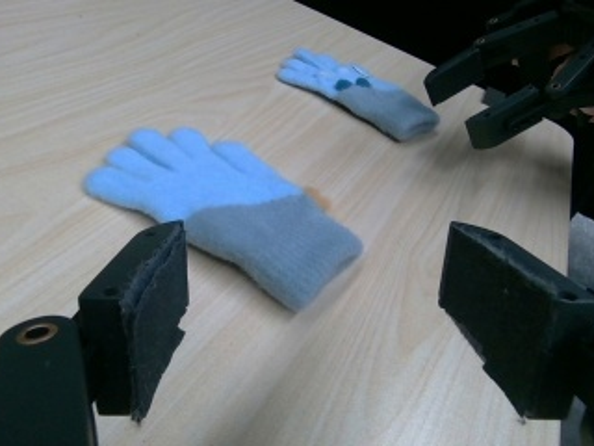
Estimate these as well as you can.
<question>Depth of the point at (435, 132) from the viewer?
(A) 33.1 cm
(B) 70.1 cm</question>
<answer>(A) 33.1 cm</answer>
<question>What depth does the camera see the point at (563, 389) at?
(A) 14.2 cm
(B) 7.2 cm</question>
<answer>(B) 7.2 cm</answer>
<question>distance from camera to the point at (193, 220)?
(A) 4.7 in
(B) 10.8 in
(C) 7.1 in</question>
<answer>(C) 7.1 in</answer>
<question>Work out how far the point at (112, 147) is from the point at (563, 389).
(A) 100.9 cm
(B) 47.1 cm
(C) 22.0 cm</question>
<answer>(C) 22.0 cm</answer>
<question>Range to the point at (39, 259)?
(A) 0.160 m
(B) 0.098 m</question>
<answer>(A) 0.160 m</answer>
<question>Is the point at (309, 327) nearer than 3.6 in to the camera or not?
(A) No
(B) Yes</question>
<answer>(A) No</answer>
